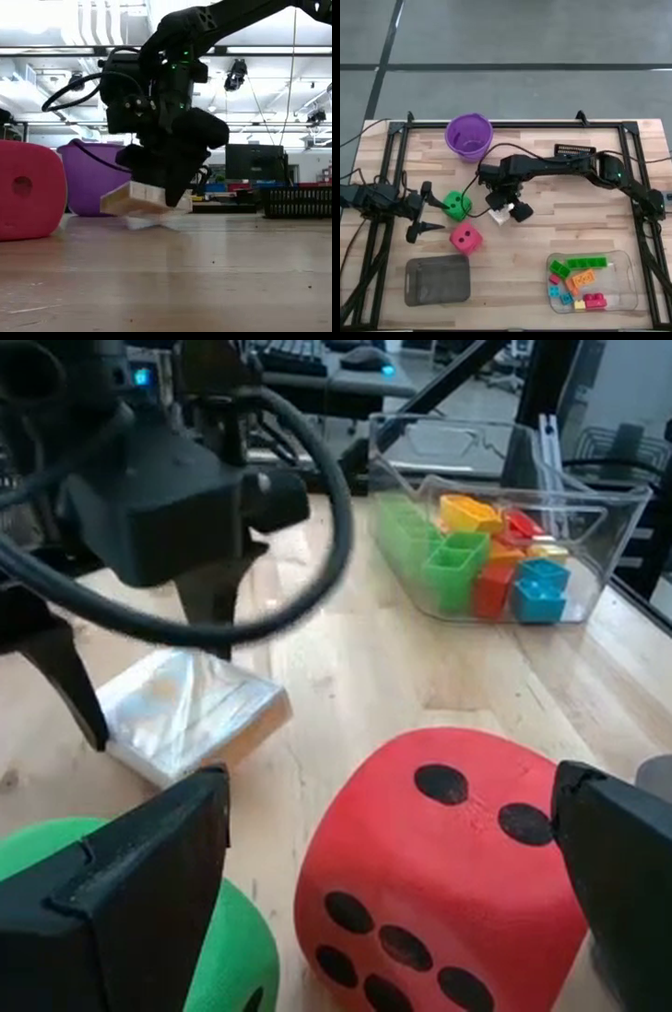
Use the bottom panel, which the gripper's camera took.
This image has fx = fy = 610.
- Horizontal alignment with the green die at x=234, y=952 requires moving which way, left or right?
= left
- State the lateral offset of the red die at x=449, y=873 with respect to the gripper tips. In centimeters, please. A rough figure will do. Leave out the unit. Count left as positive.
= -2
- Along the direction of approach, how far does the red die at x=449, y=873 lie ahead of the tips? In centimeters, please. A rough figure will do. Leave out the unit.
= 4
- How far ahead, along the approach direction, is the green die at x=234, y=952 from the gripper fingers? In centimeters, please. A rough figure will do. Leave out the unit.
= 2
